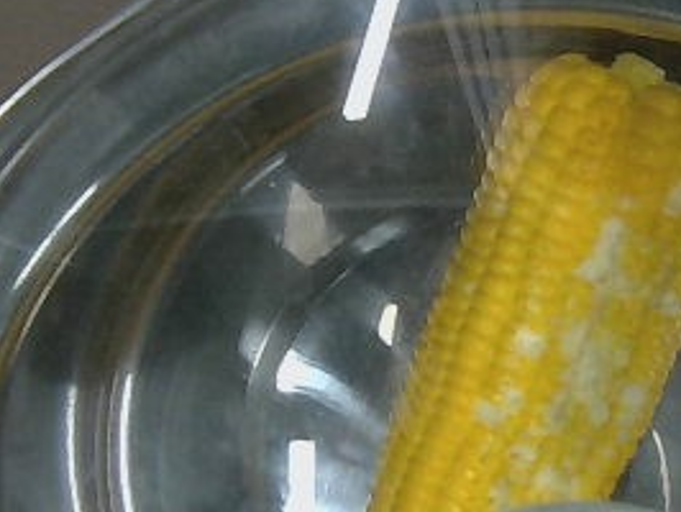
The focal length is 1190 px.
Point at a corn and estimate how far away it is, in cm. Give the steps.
Location: (600, 221)
Edge pixels: (428, 325), (654, 409)
Span in pixels = sqrt((654 - 428)**2 + (409 - 325)**2) = 241 px
Real span ~ 4.9 cm
Distance from the camera = focal length * real span / span in pixels = 1190 * 4.9 / 241 = 24.2 cm
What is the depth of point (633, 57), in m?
0.211
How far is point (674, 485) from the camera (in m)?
0.297
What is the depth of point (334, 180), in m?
0.267
